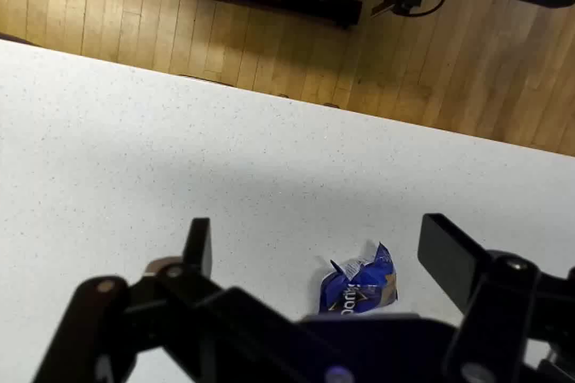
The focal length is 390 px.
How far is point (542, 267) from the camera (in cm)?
64.2
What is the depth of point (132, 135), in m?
0.53
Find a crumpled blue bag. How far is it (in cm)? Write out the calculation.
Position in the image: (360, 288)
Edges: (320, 294), (395, 270)
Size in pixels = sqrt((395 - 320)^2 + (294 - 270)^2) = 79 px
Real size ≈ 10.8 cm
Depth = focal length * real size / size in pixels = 390 * 10.8 / 79 = 53.3 cm
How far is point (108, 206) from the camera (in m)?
0.55
